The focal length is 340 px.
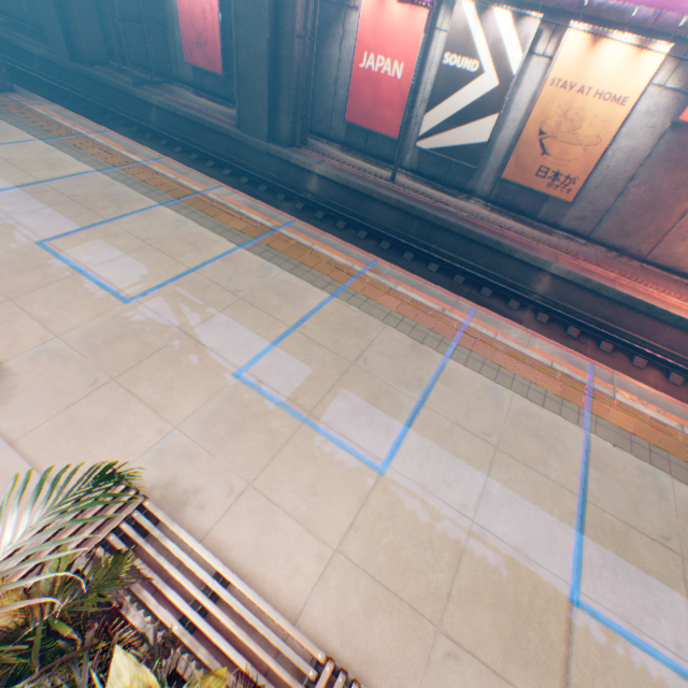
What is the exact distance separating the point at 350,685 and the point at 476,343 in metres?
6.57

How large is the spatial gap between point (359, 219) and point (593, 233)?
8971mm

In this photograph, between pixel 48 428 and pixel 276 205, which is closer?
pixel 48 428

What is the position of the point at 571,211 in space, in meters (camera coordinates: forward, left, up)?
(13.01, -8.60, 5.02)

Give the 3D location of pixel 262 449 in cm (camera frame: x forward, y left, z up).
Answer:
(537, 127, -165)

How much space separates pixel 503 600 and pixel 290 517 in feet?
9.82

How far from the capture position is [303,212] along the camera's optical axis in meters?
14.0

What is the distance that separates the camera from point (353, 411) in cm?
616

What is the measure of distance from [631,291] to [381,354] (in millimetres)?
9776

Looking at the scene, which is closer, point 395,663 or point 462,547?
point 395,663

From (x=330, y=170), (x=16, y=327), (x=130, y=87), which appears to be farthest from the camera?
(x=130, y=87)

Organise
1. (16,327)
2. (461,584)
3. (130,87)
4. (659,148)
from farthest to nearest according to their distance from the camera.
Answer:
1. (130,87)
2. (659,148)
3. (16,327)
4. (461,584)

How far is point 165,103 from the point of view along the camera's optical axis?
17.0 metres

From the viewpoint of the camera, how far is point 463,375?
285 inches

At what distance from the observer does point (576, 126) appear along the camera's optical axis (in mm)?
11156

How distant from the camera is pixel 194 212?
10.1 meters

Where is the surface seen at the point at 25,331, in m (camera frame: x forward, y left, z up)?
(6.14, 5.69, 0.22)

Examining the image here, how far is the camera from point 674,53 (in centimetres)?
973

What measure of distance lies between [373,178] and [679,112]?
31.8 ft

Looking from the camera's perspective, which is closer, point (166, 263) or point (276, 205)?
point (166, 263)

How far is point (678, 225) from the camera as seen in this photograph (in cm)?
1166

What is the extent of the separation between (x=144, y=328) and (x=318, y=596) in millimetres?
5492

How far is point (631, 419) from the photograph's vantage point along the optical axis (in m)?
7.22
